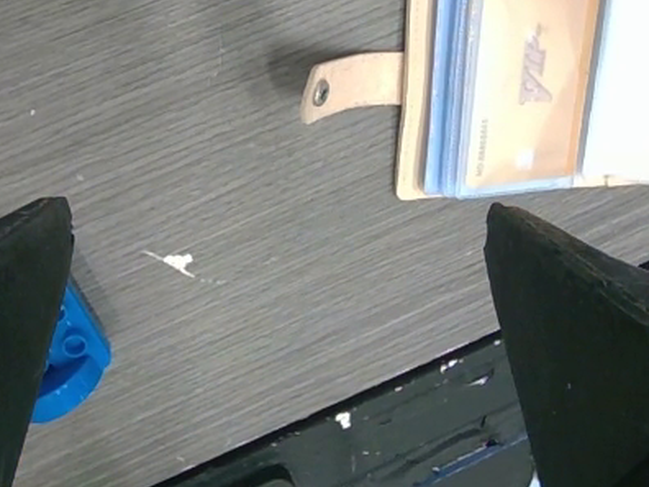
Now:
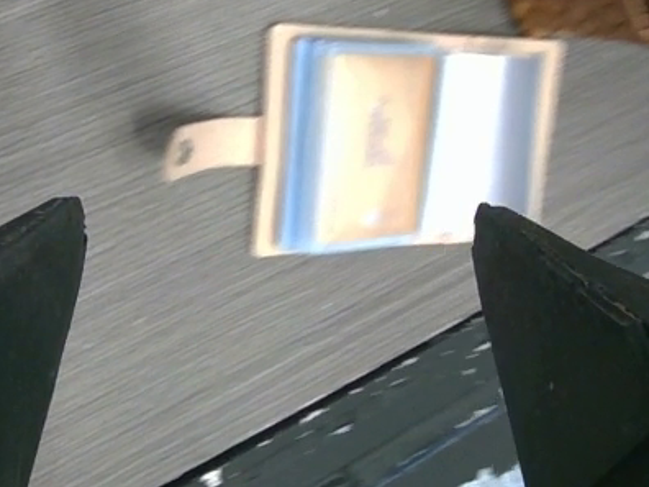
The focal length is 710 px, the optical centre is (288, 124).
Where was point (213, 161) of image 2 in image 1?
[351, 101]
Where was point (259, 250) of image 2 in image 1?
[400, 192]
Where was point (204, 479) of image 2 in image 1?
[335, 419]
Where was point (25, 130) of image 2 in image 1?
[159, 62]
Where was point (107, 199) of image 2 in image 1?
[241, 134]
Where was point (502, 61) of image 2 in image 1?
out of view
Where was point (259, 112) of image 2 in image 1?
[402, 46]
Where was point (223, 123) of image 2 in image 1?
[362, 60]
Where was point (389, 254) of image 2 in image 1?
[539, 201]
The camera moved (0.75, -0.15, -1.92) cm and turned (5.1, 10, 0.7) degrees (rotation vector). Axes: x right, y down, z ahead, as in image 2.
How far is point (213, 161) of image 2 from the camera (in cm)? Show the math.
Same point in image 1: (351, 101)
Lens distortion: small
Corrected for the turn = (351, 101) rotated by (-5.1, -10, -0.7) degrees = (227, 164)
Disparity in x = 227 - 213 = 14 px
Pixels from centre = 227 - 288 = -61 px
Depth = (focal length × move right - pixels from centre × move ahead) / disparity = (710 × 0.75 - (-61) × (-1.92)) / 14 = (532.5 - 117.12) / 14 = 415.38 / 14 = 29.7 cm
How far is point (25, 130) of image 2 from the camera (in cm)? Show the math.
Same point in image 1: (159, 62)
Lens distortion: small
Corrected for the turn = (159, 62) rotated by (-5.1, -10, -0.7) degrees = (26, 126)
Disparity in y = 126 - 130 = -4 px, too small to triangulate
Depth by eye ≈ 27.1 cm
